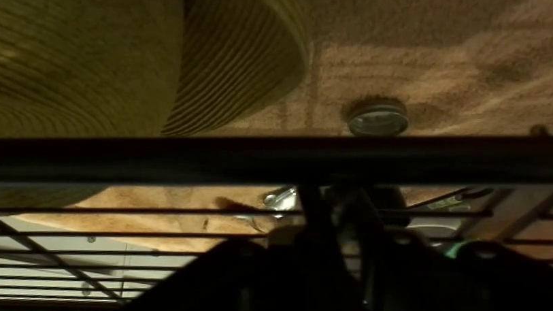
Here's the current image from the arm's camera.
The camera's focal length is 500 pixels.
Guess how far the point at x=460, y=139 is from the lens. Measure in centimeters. 14.1 centimeters
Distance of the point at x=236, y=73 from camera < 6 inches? no
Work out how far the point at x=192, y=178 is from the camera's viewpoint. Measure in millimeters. 140 millimeters
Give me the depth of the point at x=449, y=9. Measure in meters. 0.277 meters
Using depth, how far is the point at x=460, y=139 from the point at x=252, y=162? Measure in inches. 2.3 inches
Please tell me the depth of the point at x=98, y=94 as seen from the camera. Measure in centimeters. 16.9 centimeters
